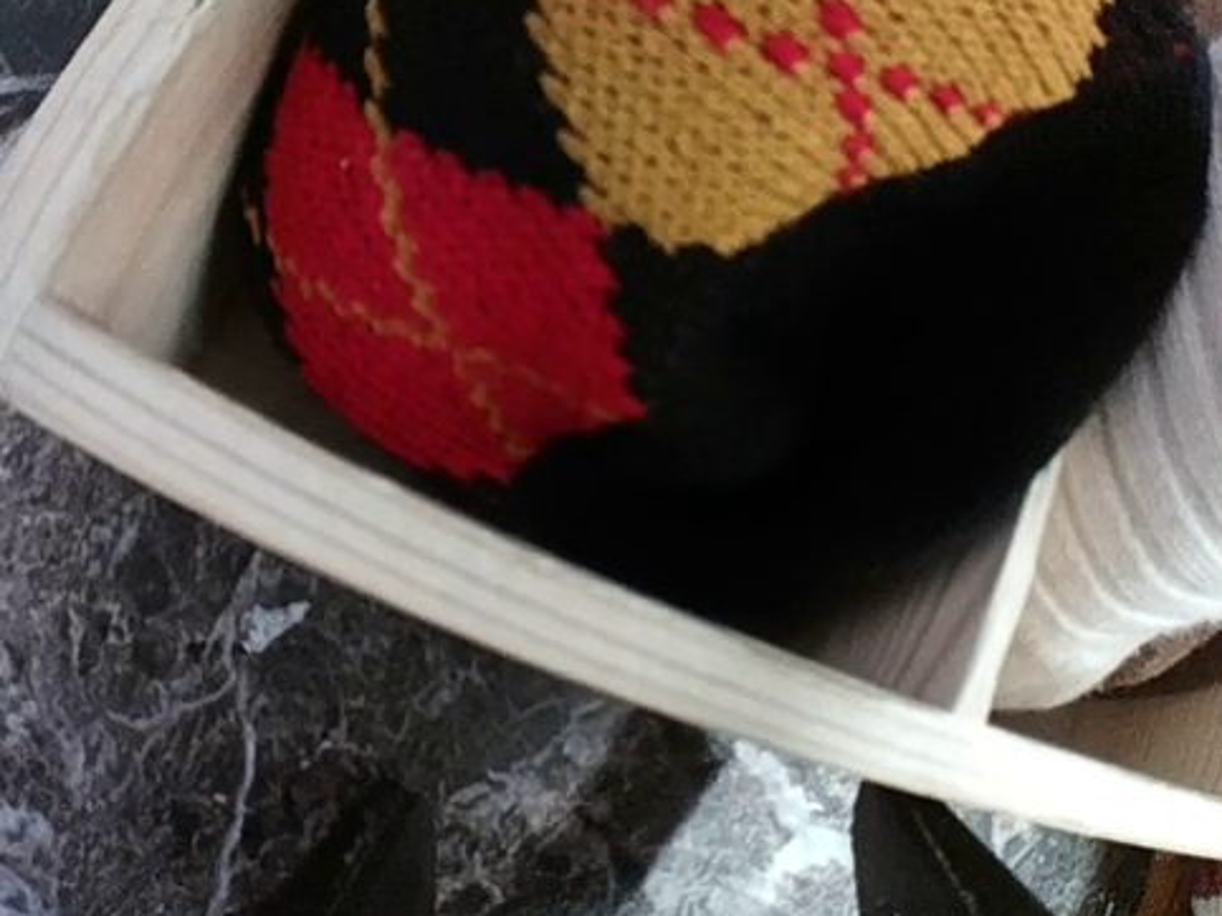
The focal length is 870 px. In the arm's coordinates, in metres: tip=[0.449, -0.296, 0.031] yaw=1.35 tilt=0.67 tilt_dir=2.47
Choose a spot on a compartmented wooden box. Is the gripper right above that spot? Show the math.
Compartmented wooden box: at (26, 317)
Spot straight below the gripper: (615, 790)
Gap right in the picture ~ -0.054 m
Gap up in the picture ~ 0.047 m
Picture right, in the arm's axes = (cos(yaw), sin(yaw)) = (cos(1.35), sin(1.35)) = (0.219, 0.976)
Picture up, in the arm's axes = (-sin(yaw), cos(yaw)) = (-0.976, 0.219)
Move = gap right * picture right + gap up * picture up = -0.054 * (0.219, 0.976) + 0.047 * (-0.976, 0.219) = (-0.058, -0.042) m
Goal = tip + move = (0.449, -0.296) + (-0.058, -0.042) = (0.391, -0.338) m
Length of the move = sqrt((-0.058)**2 + (-0.042)**2) = 0.072 m
Lined up (within 0.02 m)? 0.072 >= 0.02, so no
